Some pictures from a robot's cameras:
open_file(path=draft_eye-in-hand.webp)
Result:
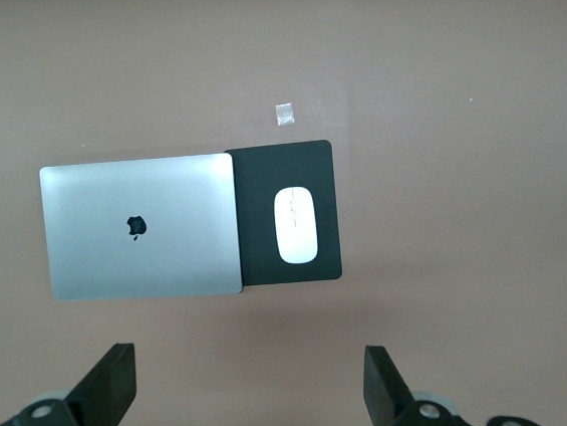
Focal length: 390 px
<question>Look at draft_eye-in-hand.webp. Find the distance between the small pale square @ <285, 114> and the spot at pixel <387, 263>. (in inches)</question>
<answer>Somewhere around 10.5 in.</answer>
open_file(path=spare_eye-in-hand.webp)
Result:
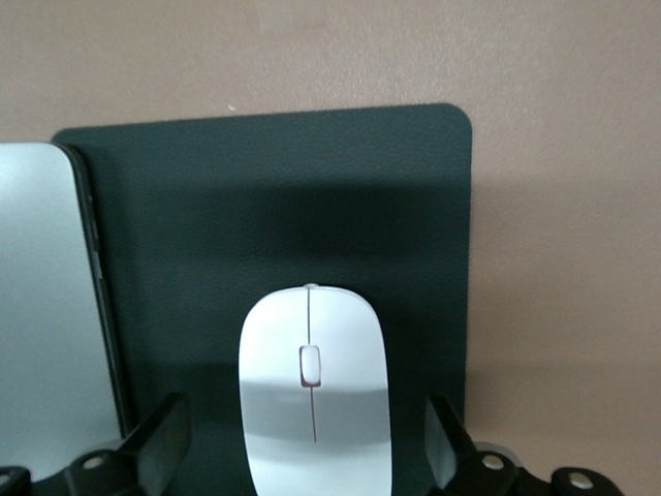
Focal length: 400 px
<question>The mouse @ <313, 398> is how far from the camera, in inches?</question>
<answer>Its depth is about 6.3 in.</answer>
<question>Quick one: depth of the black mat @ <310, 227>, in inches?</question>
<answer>Estimated at 6.1 in.</answer>
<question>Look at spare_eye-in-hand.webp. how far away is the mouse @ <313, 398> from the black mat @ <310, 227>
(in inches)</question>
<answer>roughly 2.7 in</answer>
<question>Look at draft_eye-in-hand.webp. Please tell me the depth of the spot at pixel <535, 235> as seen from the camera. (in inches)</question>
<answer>Estimated at 22.1 in.</answer>
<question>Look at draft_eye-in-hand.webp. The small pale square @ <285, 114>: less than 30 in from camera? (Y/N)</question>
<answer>Y</answer>
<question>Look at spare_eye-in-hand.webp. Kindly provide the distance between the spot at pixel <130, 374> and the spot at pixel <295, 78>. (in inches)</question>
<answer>~5.6 in</answer>
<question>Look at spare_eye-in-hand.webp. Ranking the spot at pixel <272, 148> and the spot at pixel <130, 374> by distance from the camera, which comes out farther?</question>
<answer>The spot at pixel <130, 374> is further away.</answer>
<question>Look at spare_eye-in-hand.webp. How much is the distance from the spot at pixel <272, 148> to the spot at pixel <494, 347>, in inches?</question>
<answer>4.7 in</answer>
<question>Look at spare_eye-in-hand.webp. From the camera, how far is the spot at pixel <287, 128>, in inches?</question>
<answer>The spot at pixel <287, 128> sits about 5.8 in away.</answer>
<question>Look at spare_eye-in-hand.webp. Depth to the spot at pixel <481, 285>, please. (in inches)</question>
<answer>I'd say 6.2 in.</answer>
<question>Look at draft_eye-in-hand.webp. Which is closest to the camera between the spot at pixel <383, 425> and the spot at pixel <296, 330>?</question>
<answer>I'd say the spot at pixel <383, 425>.</answer>
